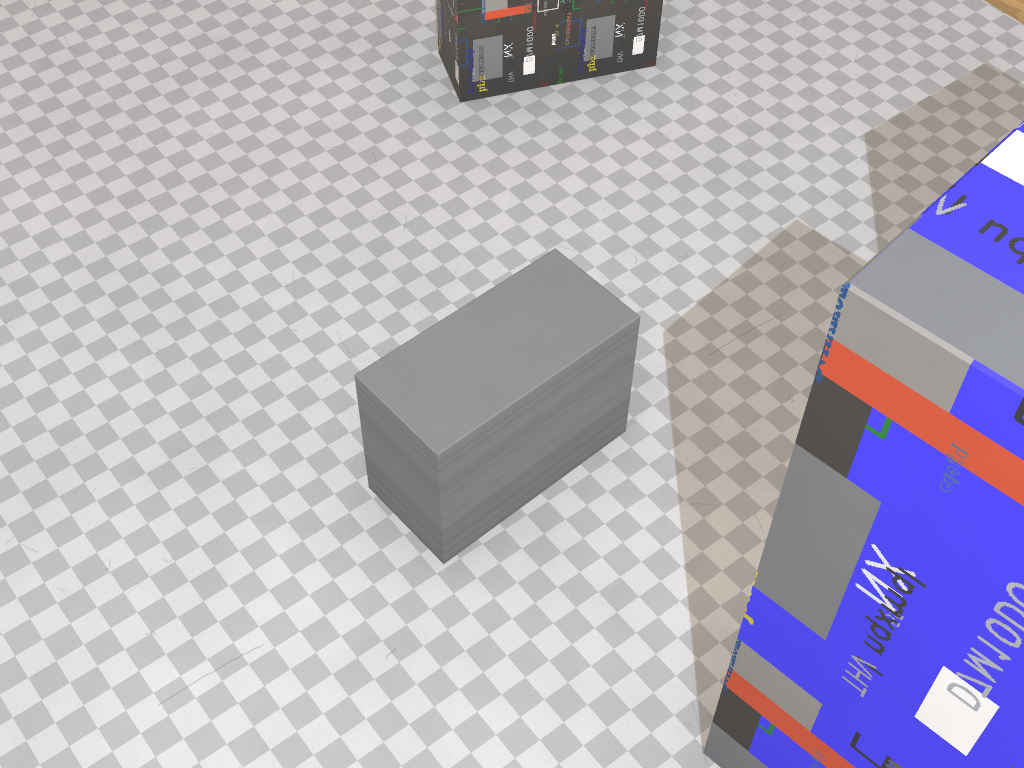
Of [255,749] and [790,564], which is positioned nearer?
[790,564]

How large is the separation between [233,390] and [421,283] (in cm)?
8.5

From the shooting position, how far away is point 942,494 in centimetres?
25.2

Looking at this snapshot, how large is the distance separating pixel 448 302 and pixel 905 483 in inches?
10.94

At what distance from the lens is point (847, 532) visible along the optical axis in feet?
0.922

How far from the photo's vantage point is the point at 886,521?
269 mm

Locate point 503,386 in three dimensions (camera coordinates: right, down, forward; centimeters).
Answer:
(-0.3, 0.1, 40.6)

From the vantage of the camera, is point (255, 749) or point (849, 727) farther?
point (255, 749)

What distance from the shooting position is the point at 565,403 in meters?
0.427

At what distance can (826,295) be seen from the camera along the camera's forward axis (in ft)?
1.695

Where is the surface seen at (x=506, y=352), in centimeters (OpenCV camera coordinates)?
(-0.2, -1.0, 41.5)

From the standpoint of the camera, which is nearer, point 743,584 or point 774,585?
point 774,585

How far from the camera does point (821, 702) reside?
33.0 centimetres

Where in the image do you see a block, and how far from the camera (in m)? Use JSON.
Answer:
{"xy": [497, 402], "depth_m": 0.402}

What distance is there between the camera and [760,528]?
0.449 metres

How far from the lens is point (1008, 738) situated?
0.282m

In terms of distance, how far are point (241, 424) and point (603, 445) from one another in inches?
5.08

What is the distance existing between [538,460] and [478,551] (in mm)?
36
